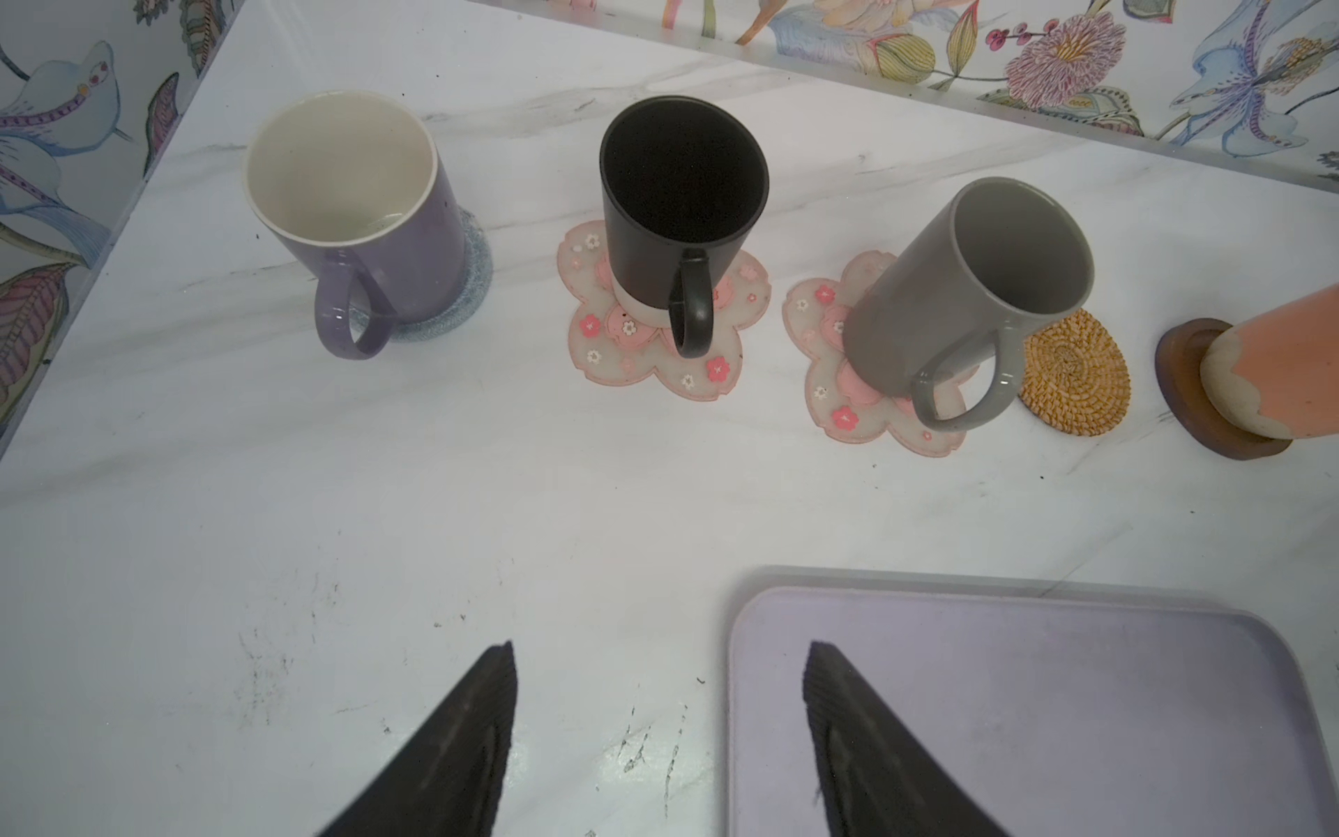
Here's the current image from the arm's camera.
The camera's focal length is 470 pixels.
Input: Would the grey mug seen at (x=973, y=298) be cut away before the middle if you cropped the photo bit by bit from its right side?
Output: yes
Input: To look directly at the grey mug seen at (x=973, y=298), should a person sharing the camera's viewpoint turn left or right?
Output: right
